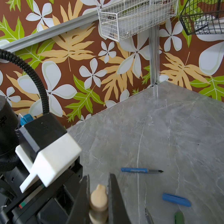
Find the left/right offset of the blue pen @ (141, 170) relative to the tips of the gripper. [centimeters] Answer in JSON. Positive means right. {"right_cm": 14.4}
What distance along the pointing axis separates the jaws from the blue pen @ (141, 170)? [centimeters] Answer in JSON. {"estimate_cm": 20.4}
